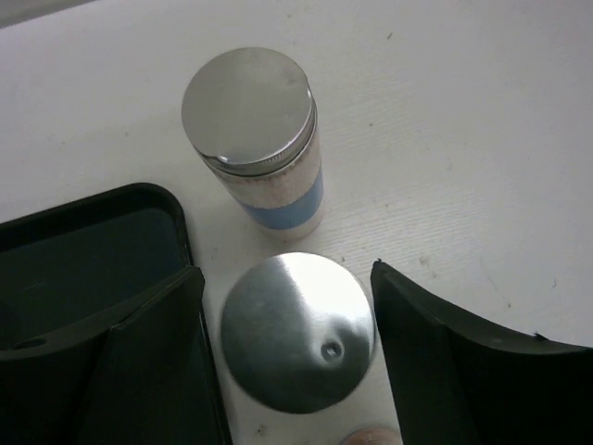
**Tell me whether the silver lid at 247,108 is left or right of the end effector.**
Left, judging by the image.

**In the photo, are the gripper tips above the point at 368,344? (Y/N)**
Y.

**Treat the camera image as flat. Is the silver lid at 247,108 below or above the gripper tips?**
The silver lid at 247,108 appears above the gripper tips in the camera image.

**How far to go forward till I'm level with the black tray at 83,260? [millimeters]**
About 90 millimeters.

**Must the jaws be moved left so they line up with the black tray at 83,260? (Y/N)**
Y.

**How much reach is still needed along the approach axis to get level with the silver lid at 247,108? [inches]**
Still 2.0 inches.

